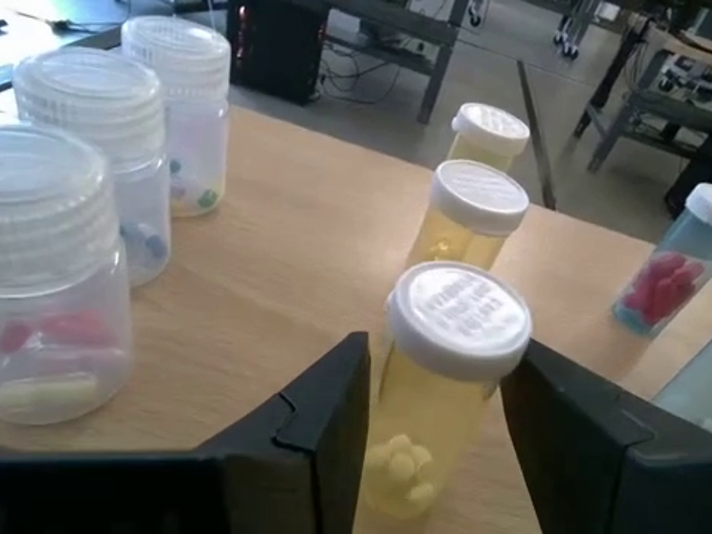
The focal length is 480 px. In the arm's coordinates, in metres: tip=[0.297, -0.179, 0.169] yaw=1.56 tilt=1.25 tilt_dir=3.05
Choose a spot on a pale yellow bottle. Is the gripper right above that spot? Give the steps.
Pale yellow bottle: pixel (491, 131)
Going straight down, the gripper lands at: (443, 349)
Offset right in the picture ≈ 0.018 m
Offset up in the picture ≈ 0.084 m
Picture right, in the arm's axes = (cos(yaw), sin(yaw)) = (cos(1.56), sin(1.56)) = (0.011, 1.000)
Picture up, in the arm's axes = (-sin(yaw), cos(yaw)) = (-1.000, 0.011)
Move = offset right * picture right + offset up * picture up = 0.018 * (0.011, 1.000) + 0.084 * (-1.000, 0.011) = (-0.084, 0.019) m
New position = tip + move = (0.297, -0.179) + (-0.084, 0.019) = (0.213, -0.160) m
Distance to move = sqrt((-0.084)^2 + 0.019^2) = 0.086 m
Lined up (within 0.02 m)? 0.086 >= 0.02, so no
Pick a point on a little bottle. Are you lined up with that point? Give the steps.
Little bottle: pixel (17, 223)
Going straight down, the gripper lands at: (443, 349)
Offset right in the picture ≈ -0.084 m
Offset up in the picture ≈ -0.002 m
Picture right, in the arm's axes = (cos(yaw), sin(yaw)) = (cos(1.56), sin(1.56)) = (0.011, 1.000)
Picture up, in the arm's axes = (-sin(yaw), cos(yaw)) = (-1.000, 0.011)
Move = offset right * picture right + offset up * picture up = -0.084 * (0.011, 1.000) + (-0.002) * (-1.000, 0.011) = (0.001, -0.084) m
New position = tip + move = (0.297, -0.179) + (0.001, -0.084) = (0.298, -0.263) m
Distance to move = sqrt(0.001^2 + (-0.084)^2) = 0.084 m
Lined up (within 0.02 m)? 0.084 >= 0.02, so no
